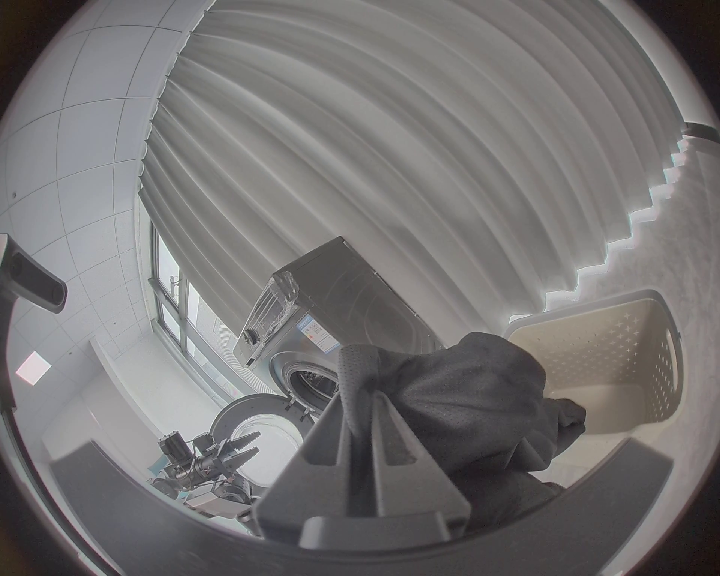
the point at 212,241 depth value: 105 centimetres
3D dist the point at 241,425 to the point at 224,244: 99 centimetres
straight-line distance the point at 222,435 to the point at 218,201: 117 centimetres
